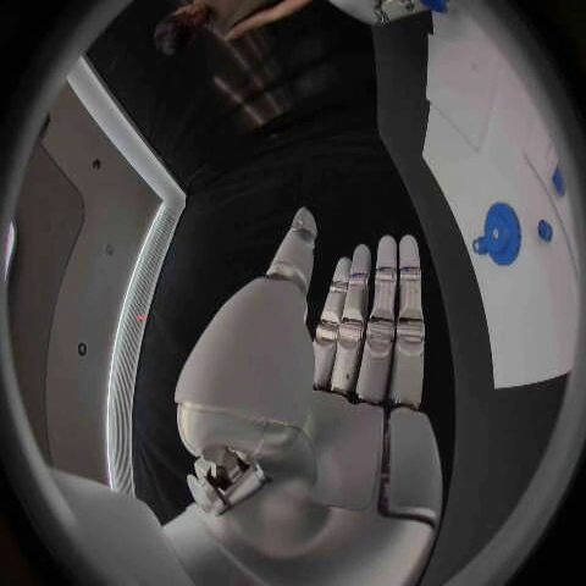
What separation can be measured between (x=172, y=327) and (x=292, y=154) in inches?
46.66

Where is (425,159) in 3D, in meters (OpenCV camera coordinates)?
(0.294, -0.246, 0.260)

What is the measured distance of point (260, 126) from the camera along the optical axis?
0.923 meters

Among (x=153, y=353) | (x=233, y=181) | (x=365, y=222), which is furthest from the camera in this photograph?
(x=233, y=181)

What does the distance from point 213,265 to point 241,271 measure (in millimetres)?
233

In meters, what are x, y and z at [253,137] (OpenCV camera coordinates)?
(-0.320, -0.924, 0.988)

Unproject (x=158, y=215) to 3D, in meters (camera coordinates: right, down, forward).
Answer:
(-1.270, -0.573, 1.132)

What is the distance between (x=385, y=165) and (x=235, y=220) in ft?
2.946

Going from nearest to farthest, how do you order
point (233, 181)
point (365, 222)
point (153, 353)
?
point (365, 222)
point (153, 353)
point (233, 181)

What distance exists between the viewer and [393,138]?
0.394 metres

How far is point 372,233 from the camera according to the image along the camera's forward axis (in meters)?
0.610

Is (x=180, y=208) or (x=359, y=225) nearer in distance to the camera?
(x=359, y=225)

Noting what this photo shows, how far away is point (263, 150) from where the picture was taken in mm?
1062

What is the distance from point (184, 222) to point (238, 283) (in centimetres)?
97.1

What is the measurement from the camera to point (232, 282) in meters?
0.785

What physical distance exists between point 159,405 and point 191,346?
1.376ft

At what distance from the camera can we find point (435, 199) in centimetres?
26.2

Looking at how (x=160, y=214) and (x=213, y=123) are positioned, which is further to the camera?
(x=160, y=214)

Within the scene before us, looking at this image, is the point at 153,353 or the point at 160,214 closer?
the point at 153,353

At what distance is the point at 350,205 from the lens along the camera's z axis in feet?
2.266

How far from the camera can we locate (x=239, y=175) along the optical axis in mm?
1112

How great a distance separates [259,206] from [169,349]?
0.879 meters

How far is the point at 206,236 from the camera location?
100.4cm
